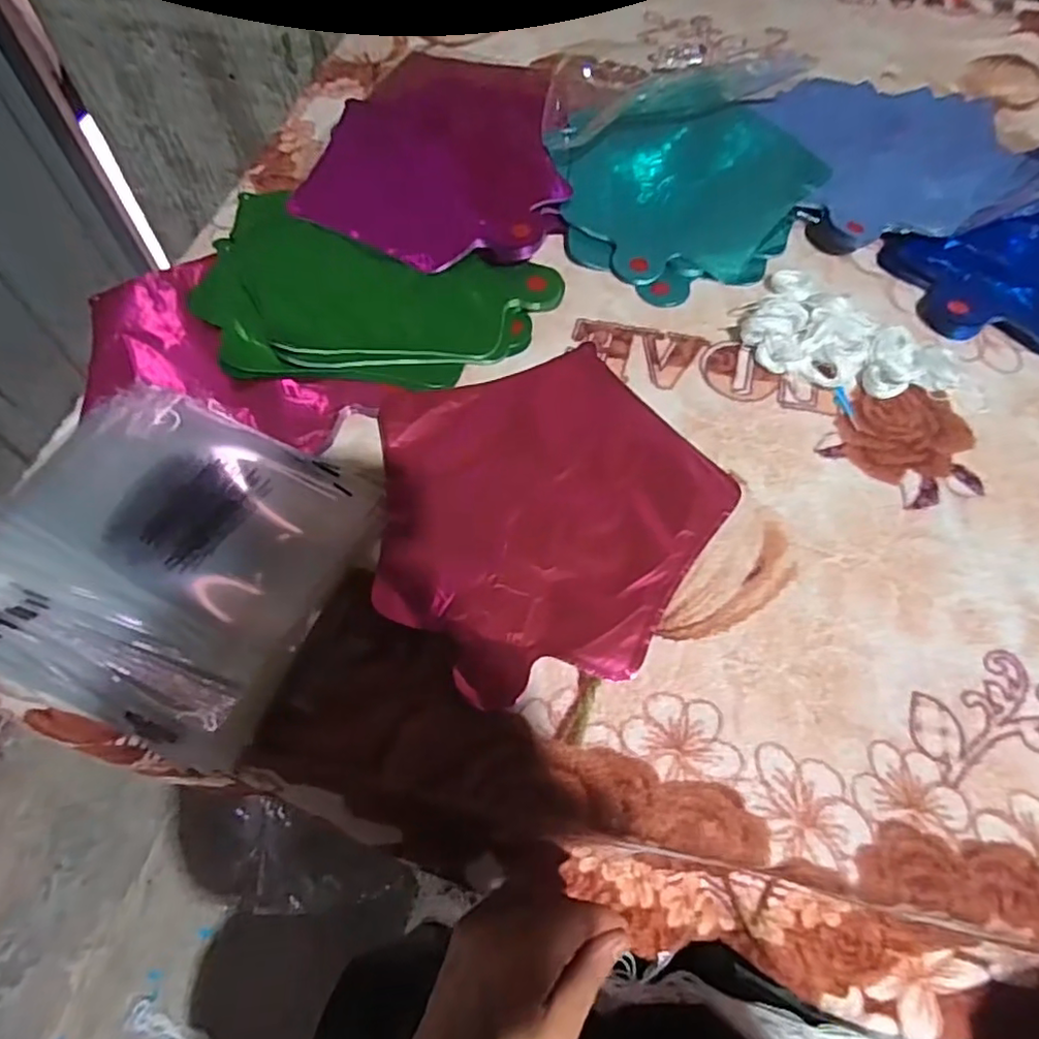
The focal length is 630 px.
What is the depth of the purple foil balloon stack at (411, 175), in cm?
59.1
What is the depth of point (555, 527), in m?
0.407
